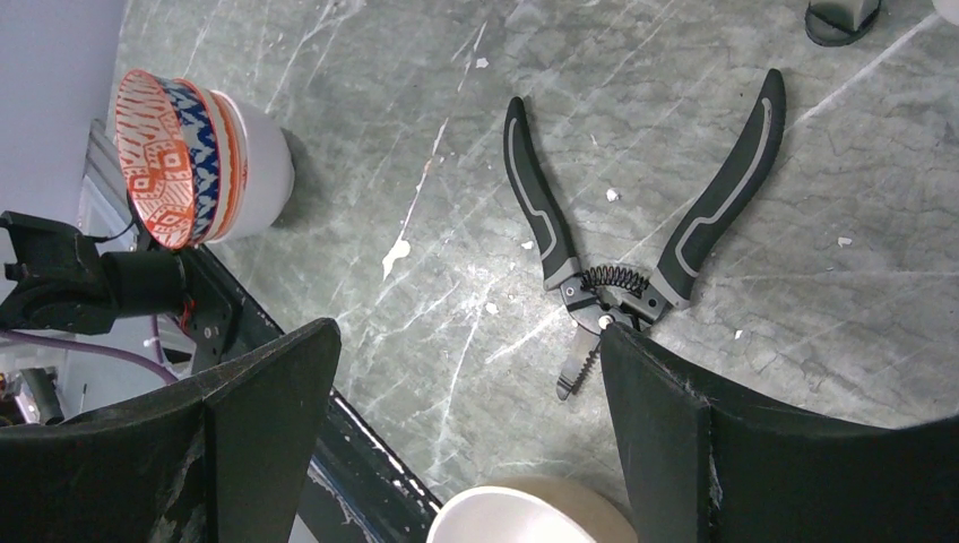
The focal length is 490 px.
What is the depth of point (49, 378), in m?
0.754
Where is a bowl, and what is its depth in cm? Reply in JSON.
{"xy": [530, 519], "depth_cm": 26.4}
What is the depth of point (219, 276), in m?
0.458
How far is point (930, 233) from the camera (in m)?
0.178
